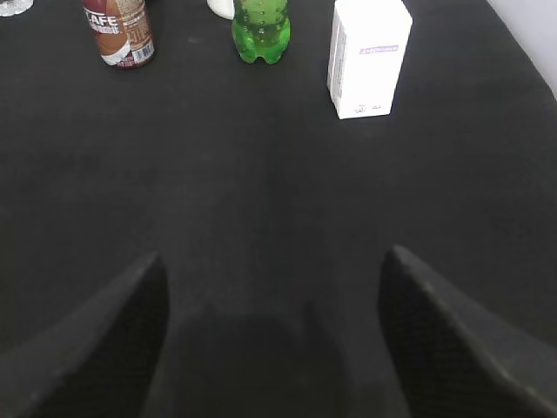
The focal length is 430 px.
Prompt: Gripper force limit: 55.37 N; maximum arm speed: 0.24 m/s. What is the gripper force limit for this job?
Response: 55.37 N

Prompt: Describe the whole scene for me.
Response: A dark tabletop fills most of the view, with several items along its far side, cut off by the top of the photo. They include a brown container, a green bottle and a white carton, with part of a white object and something clear also showing. Two blurry dark gripper fingers reach in from the bottom.

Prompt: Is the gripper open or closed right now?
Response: The gripper is open, with a gap between its two fingers.

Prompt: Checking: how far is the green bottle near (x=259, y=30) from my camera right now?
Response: Approx. 41.0 centimeters.

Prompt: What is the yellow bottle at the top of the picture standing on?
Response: The bottle is green; it's on a black surface.

